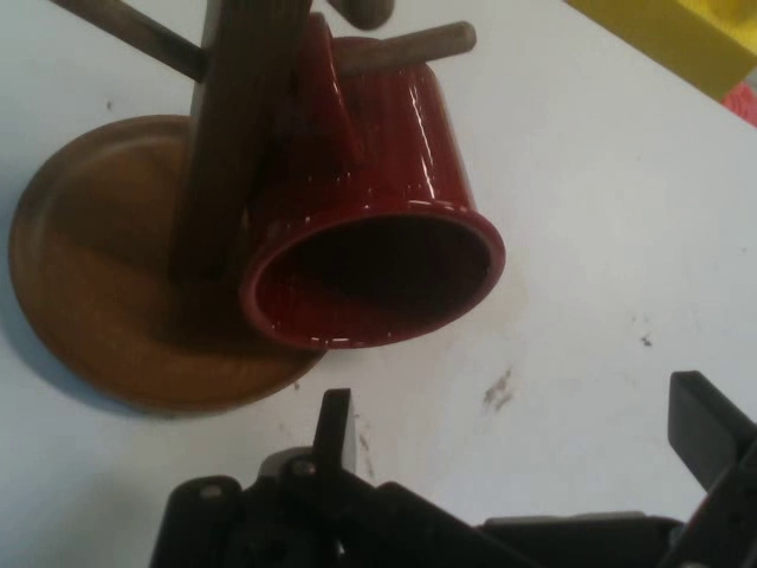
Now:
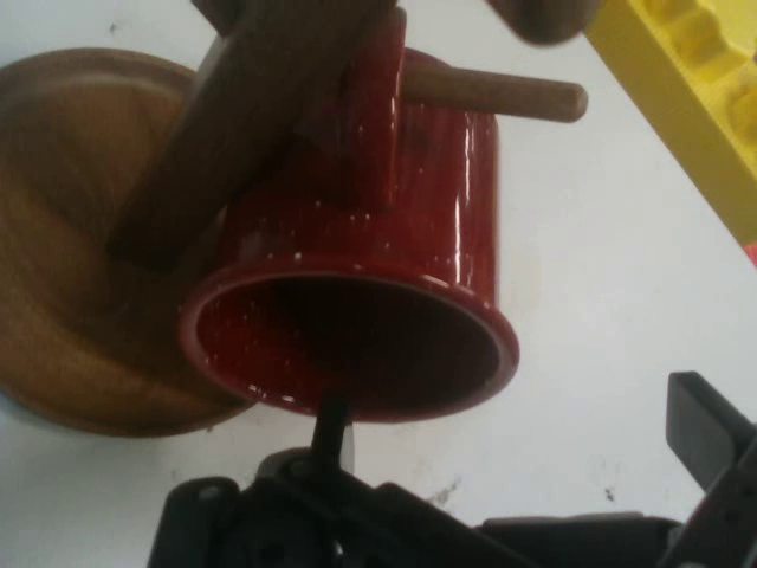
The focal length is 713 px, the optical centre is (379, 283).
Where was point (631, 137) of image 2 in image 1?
[572, 35]
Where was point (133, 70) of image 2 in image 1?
[138, 132]
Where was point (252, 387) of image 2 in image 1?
[314, 338]
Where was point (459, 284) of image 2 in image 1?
[435, 200]
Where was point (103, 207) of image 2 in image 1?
[155, 246]
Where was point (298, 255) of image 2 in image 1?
[308, 218]
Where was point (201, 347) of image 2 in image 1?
[265, 319]
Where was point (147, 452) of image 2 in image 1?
[255, 418]
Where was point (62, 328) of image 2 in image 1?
[158, 345]
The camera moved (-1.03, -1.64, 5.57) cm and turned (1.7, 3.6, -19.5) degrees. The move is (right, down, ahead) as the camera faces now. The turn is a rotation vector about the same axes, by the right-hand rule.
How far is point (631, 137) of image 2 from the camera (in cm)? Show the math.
In image 1: (572, 35)
Lens distortion: small
Corrected for the turn = (572, 35) rotated by (-1.7, -3.6, 19.5) degrees = (590, 131)
Parallax in x = 590 - 631 = -41 px
Pixels from centre = 590 - 379 = 211 px
Depth = (focal length * move right - pixels from centre * move ahead) / parallax = (713 * (-1.03) - 211 * 5.57) / (-41) = (-734.39 - 1175.27) / (-41) = -1909.66 / (-41) = 46.6 cm
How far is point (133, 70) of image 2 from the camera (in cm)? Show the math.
In image 1: (138, 132)
Lens distortion: small
Corrected for the turn = (138, 132) rotated by (-1.7, -3.6, 19.5) degrees = (152, 71)
Parallax in x = 152 - 133 = 19 px
Pixels from centre = 152 - 379 = -227 px
Depth = (focal length * move right - pixels from centre * move ahead) / parallax = (713 * (-1.03) - (-227) * 5.57) / 19 = (-734.39 - (-1264.39)) / 19 = 530 / 19 = 27.9 cm
